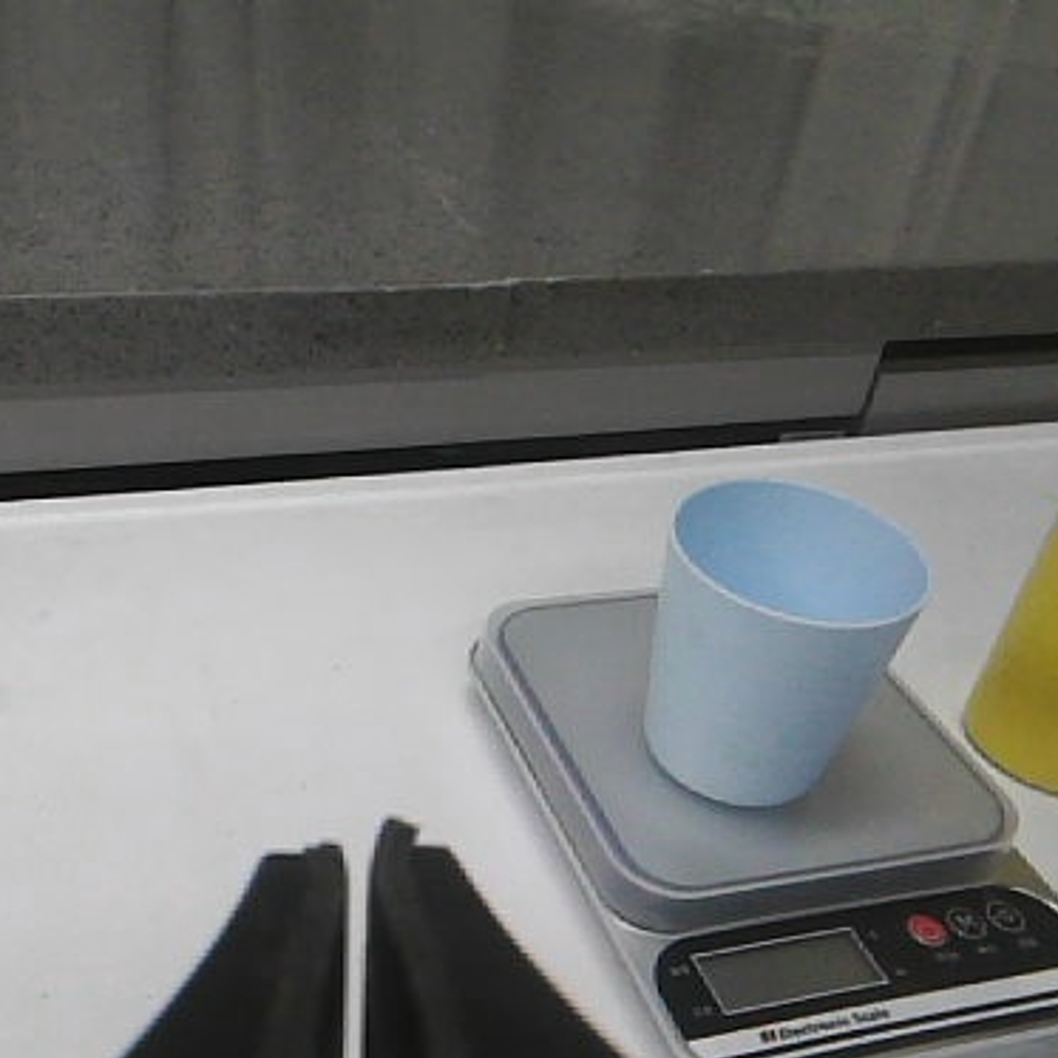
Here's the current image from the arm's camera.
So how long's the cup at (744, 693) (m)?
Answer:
0.10
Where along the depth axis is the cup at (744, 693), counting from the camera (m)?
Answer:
0.40
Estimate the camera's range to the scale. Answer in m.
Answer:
0.42
